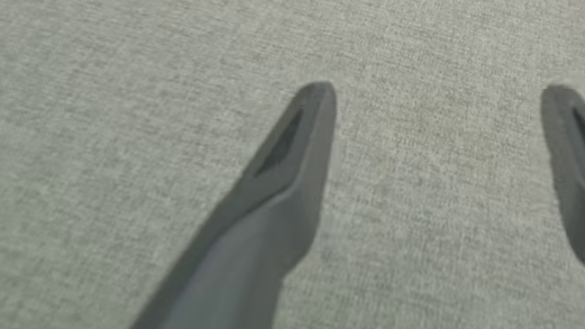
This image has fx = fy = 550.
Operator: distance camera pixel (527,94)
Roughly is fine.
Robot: 18 cm
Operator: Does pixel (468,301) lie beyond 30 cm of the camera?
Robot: no
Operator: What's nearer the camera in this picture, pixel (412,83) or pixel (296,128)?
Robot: pixel (296,128)
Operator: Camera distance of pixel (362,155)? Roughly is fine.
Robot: 17 cm
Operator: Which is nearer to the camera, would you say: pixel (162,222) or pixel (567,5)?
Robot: pixel (162,222)
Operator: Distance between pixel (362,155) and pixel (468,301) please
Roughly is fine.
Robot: 5 cm
